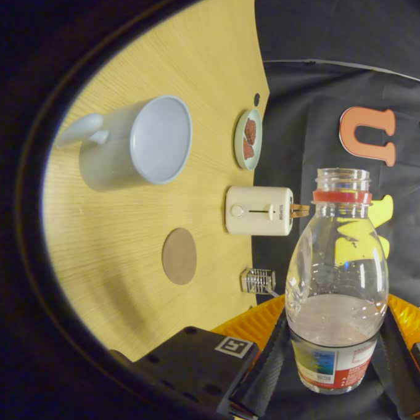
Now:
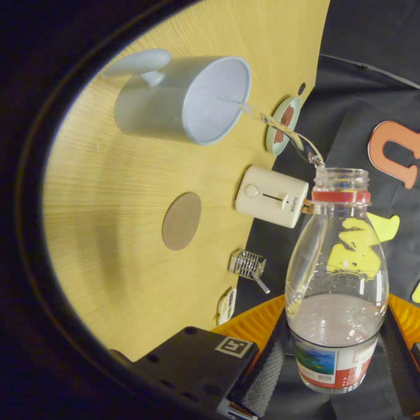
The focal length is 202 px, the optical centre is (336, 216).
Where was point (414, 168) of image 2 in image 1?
[391, 145]
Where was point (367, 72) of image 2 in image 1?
[316, 66]
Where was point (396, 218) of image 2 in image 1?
[388, 197]
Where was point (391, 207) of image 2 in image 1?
[380, 188]
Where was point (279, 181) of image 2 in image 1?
[260, 194]
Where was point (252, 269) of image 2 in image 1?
[264, 284]
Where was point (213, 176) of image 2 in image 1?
[195, 207]
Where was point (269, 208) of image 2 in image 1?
[259, 223]
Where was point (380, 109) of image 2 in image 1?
[341, 98]
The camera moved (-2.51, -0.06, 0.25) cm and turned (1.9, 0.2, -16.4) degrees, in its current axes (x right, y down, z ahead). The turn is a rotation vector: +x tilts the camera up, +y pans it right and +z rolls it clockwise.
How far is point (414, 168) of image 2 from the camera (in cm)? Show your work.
Same point in image 1: (391, 145)
Lens distortion: too large to triangulate
Depth ≈ 92.3 cm
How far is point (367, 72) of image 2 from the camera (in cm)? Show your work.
Same point in image 1: (316, 66)
Lens distortion: too large to triangulate
Depth ≈ 74.5 cm
